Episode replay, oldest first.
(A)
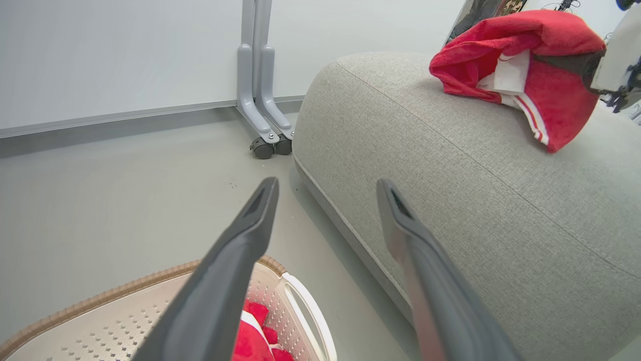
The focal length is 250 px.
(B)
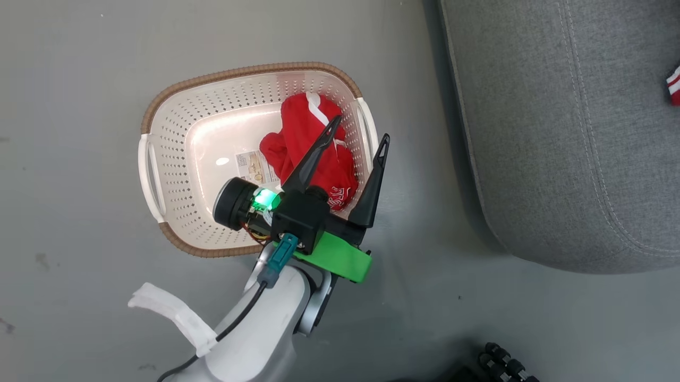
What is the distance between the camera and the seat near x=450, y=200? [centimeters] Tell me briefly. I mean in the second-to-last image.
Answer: About 28.1 cm from the camera.
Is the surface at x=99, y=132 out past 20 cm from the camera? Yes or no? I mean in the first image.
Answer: Yes.
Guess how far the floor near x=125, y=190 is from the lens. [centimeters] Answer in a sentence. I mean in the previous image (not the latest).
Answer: It's about 50.3 cm away.
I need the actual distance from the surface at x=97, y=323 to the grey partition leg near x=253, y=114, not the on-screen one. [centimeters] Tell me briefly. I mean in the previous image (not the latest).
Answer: Roughly 56.0 cm in a straight line.
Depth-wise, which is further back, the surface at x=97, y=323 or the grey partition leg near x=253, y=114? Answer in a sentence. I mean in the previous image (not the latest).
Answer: The grey partition leg near x=253, y=114 is deeper.
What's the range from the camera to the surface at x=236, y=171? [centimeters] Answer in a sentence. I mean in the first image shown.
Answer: The depth is 62.1 cm.
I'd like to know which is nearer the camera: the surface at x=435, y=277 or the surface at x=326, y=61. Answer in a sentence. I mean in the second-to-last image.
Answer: The surface at x=435, y=277 is nearer the lens.
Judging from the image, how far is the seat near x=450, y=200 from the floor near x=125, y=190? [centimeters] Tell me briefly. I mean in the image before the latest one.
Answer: Just about 60.4 cm.
